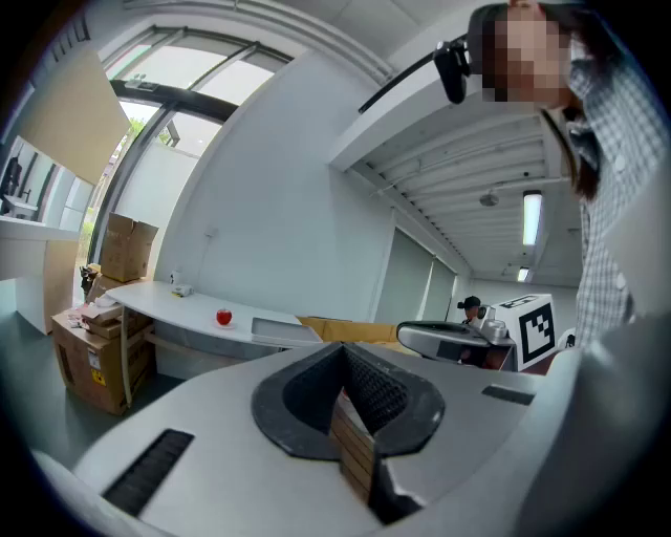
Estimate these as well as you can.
Quick one: how much further out is pixel column 302, row 124 than the apple at column 223, row 317? Round it.
=> 0.7 meters.
For this image, determine the depth of pixel column 451, row 292. Round it.
=> 4.1 meters.
Guess how far pixel column 262, row 248 is from the lens. Round it.
=> 1.3 meters.
For this image, determine the depth of pixel column 195, row 320. Round it.
=> 0.6 meters.
I want to know how far the apple at column 223, row 317 is from pixel column 414, row 170. Round it.
=> 2.3 meters.
